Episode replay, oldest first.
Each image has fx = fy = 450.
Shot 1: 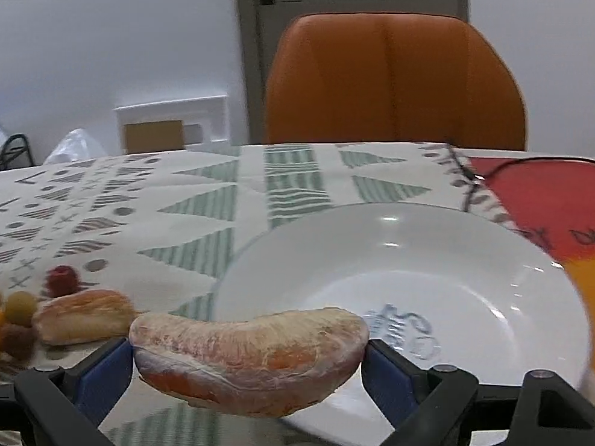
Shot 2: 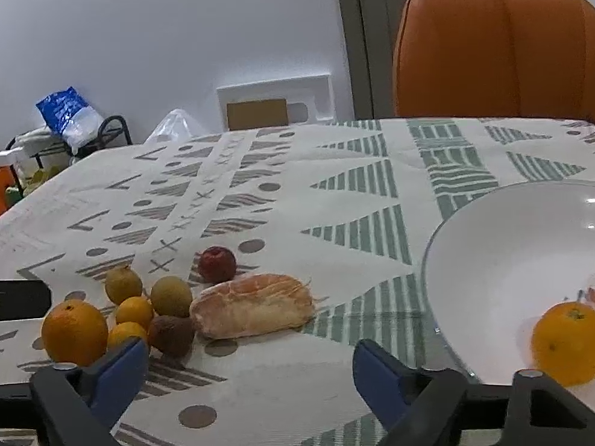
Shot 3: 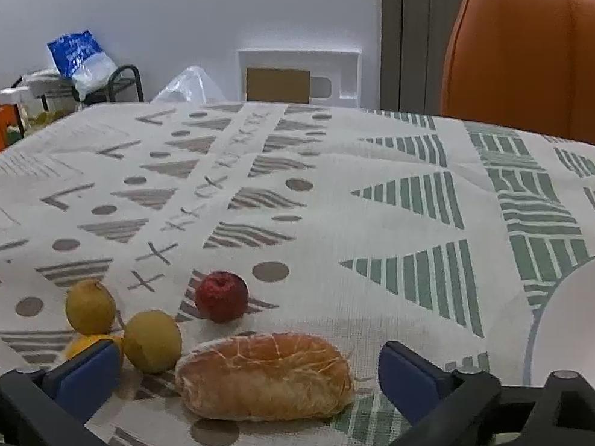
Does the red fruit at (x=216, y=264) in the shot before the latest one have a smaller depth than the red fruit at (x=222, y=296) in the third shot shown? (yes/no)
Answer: no
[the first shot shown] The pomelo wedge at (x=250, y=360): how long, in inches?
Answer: 2.7
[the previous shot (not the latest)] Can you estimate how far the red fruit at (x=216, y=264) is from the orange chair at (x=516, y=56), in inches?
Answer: 26.7
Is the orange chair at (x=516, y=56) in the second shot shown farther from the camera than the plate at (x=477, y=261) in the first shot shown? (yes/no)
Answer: yes
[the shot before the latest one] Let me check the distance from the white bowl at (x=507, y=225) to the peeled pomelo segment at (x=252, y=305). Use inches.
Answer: 6.3
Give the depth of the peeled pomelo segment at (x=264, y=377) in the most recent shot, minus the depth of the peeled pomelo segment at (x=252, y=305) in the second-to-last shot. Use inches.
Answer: -3.2
